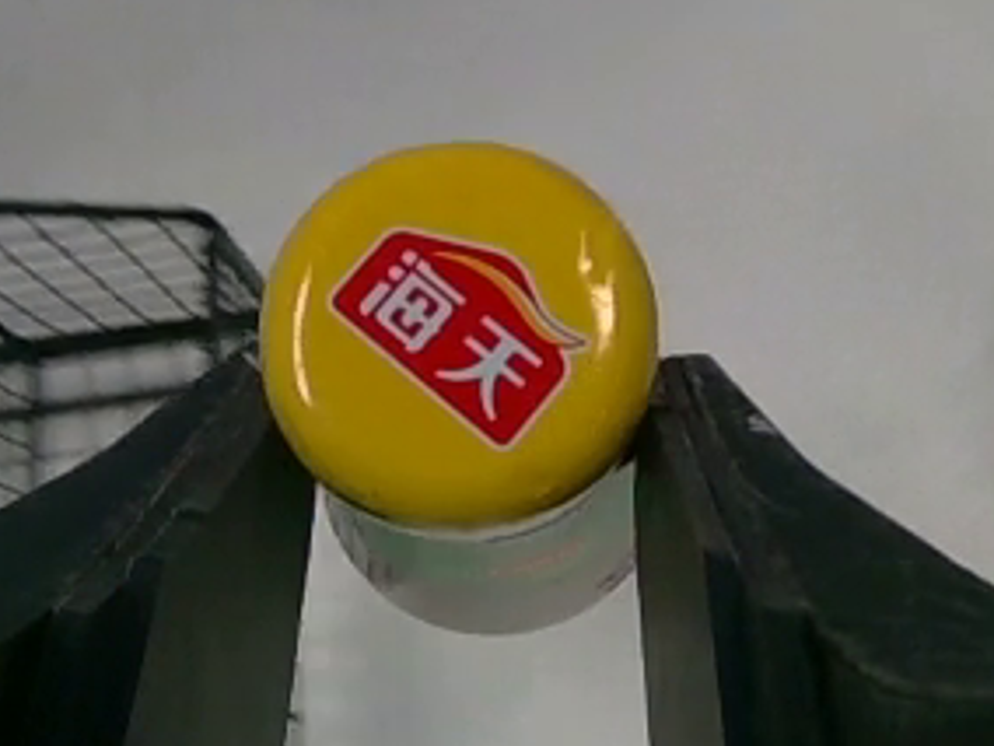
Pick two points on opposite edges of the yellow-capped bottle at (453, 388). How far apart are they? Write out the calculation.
True span ~ 3.0 cm
Opposite edges: (267, 388), (649, 388)
Span in the image = 649 - 267 = 382 px
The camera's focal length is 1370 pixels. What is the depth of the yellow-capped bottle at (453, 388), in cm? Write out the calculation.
Distance = focal length * true span / span in the image = 1370 * 3.0 / 382 = 10.8 cm
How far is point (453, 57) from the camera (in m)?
0.462
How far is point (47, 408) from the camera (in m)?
0.423
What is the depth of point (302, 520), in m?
0.132
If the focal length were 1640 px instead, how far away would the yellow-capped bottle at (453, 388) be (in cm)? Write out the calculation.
Distance = focal length * true span / span in the image = 1640 * 3.0 / 382 = 12.9 cm
